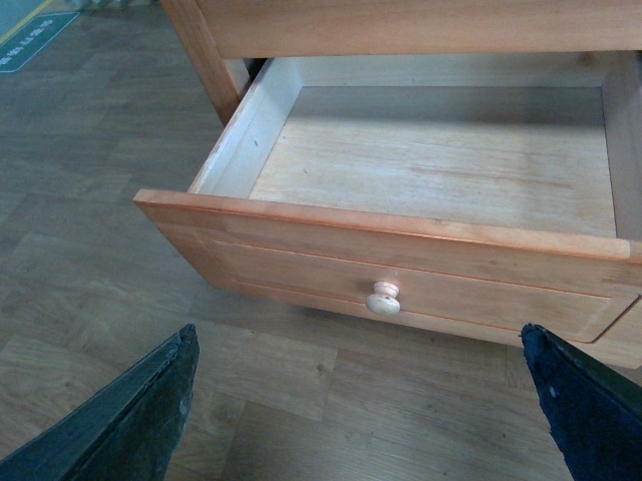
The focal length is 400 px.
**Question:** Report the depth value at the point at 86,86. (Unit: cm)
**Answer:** approximately 130.6 centimeters

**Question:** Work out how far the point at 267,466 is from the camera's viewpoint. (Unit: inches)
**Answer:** approximately 21.7 inches

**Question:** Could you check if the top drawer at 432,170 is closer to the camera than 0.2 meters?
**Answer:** no

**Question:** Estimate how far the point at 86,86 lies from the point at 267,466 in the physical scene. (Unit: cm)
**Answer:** approximately 132.4 centimeters

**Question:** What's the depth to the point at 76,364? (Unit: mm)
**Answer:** approximately 713 millimeters

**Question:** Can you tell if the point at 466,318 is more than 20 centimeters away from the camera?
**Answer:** yes

